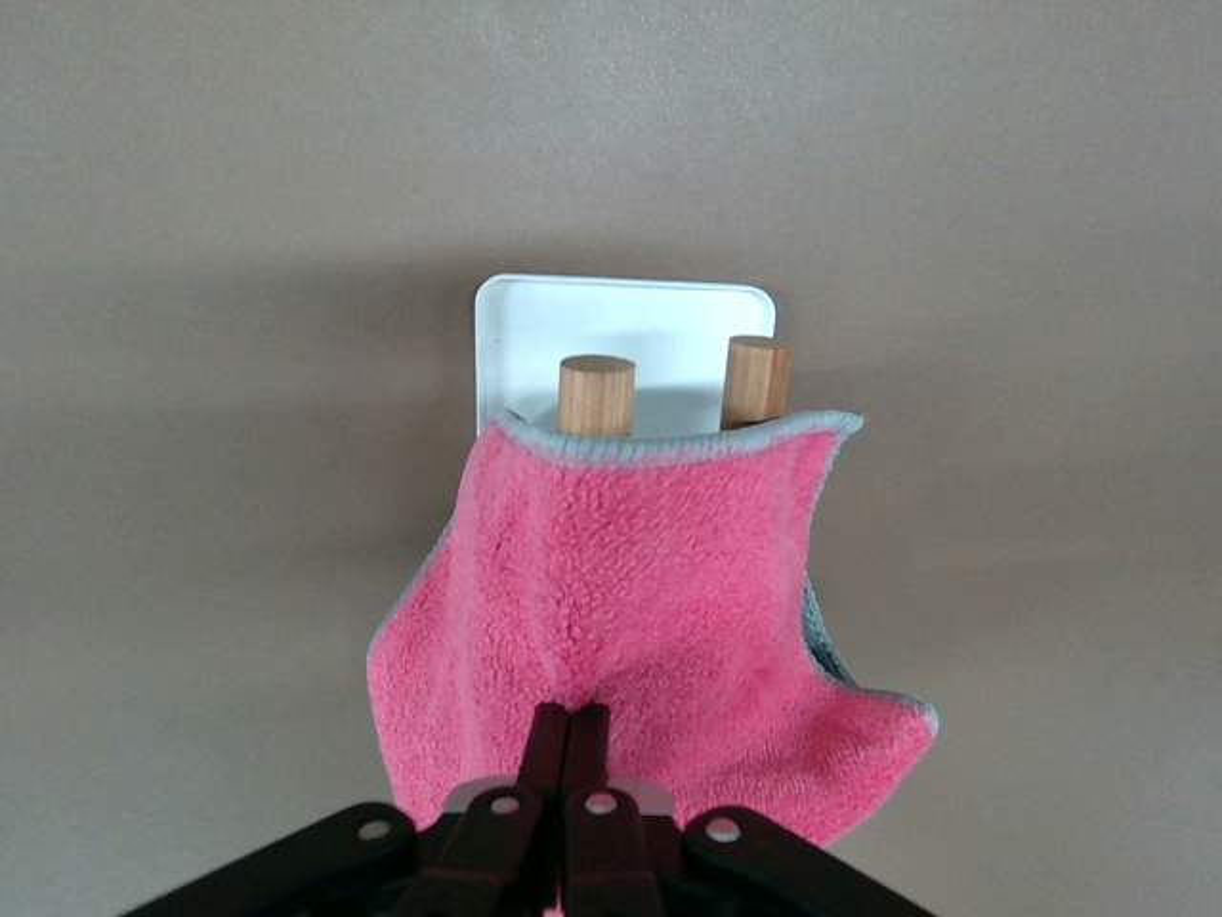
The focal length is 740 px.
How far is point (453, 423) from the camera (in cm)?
27.4
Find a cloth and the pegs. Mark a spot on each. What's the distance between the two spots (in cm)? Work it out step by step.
Cloth: pixel (650, 612), depth ≈ 16.1 cm
Pegs: pixel (596, 394), depth ≈ 14.2 cm
Offset across the image ≈ 4.7 cm
Depth offset = 16.1 - 14.2 = 1.9 cm
Straight-line distance = √(offset across the image² + depth offset²) = √(4.7² + 1.9²) = 5.1 cm
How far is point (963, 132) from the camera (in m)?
0.254
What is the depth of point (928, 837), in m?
0.381
